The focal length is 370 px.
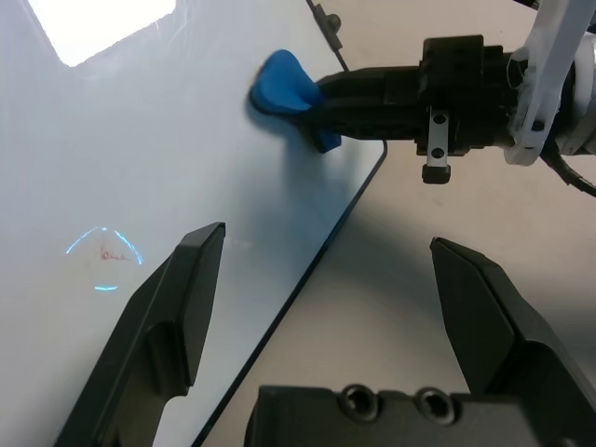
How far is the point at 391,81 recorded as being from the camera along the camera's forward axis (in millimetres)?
232

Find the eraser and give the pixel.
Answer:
(280,81)

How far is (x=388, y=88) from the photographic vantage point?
0.233 m

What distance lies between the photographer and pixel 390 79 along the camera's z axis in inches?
9.15

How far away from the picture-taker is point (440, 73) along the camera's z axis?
206 millimetres
